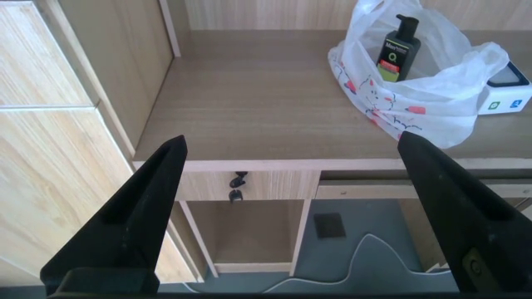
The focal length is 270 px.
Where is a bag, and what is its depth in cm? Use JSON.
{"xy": [432, 91], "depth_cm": 39.1}
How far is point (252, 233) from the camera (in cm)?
98.6
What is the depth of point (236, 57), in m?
0.645
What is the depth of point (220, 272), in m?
1.012
